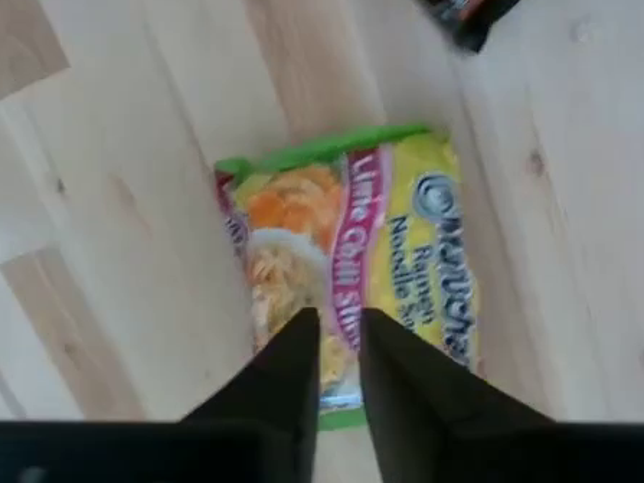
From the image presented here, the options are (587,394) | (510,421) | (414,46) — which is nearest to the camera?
(510,421)

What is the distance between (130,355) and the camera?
0.255 m

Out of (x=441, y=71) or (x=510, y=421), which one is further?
(x=441, y=71)

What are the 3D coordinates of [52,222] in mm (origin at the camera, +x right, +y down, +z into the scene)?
(-140, -10, 234)

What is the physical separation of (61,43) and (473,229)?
213 millimetres

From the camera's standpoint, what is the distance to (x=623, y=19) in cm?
20.1

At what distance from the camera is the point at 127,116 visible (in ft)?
0.713

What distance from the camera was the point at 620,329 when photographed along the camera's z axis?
24.2 cm

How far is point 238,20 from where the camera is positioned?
0.671ft

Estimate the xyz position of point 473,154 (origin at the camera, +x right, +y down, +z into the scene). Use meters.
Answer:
(0.070, -0.040, 0.219)

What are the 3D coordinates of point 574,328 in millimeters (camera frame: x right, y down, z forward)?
(129, 44, 243)

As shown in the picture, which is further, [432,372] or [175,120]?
[175,120]

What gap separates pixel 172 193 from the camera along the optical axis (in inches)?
8.98

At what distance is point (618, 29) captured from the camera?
0.203 meters

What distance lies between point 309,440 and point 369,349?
0.022m

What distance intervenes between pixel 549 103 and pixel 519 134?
0.018 m

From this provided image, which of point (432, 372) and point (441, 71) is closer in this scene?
point (432, 372)

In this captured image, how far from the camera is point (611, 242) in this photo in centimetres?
23.0

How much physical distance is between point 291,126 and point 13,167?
14.3cm

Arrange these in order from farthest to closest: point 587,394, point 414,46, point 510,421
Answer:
point 587,394, point 414,46, point 510,421

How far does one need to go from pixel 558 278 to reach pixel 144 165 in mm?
212

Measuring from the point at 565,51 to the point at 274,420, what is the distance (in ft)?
0.697

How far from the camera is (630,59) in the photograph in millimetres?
206
